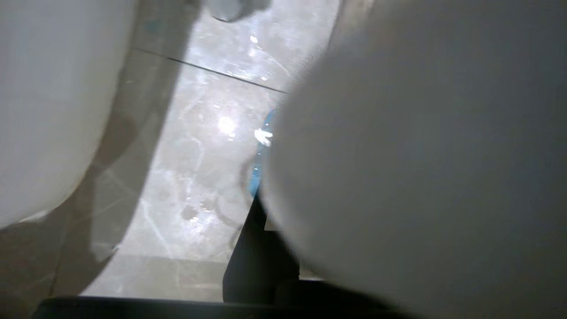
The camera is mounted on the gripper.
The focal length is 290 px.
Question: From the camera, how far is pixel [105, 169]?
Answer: 42.0 cm

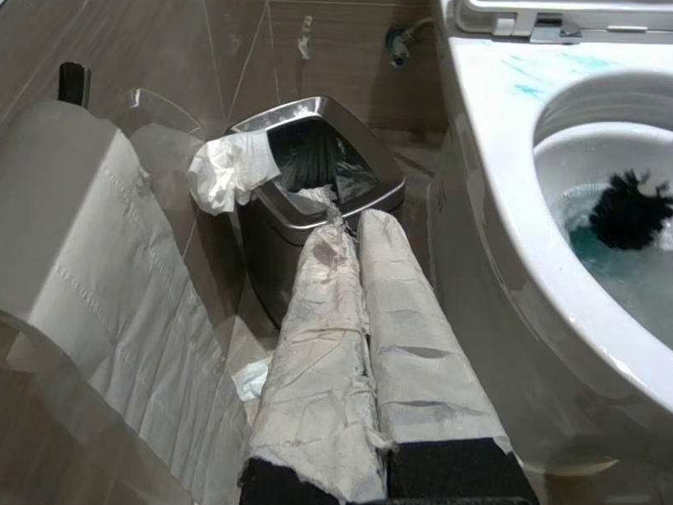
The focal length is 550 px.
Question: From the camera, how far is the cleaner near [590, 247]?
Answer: 71.2 cm

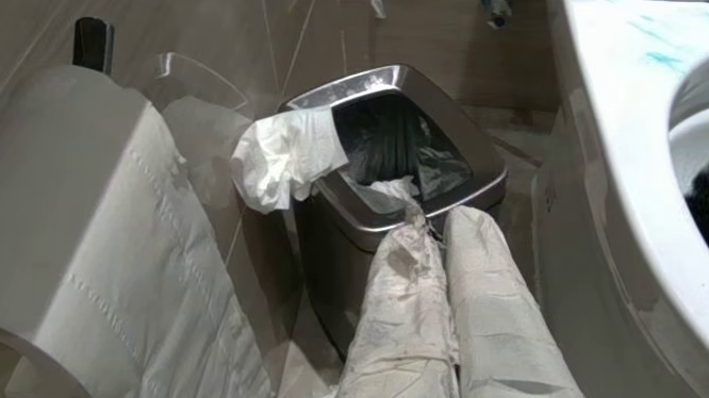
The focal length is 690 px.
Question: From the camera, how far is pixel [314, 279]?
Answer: 80.8 cm

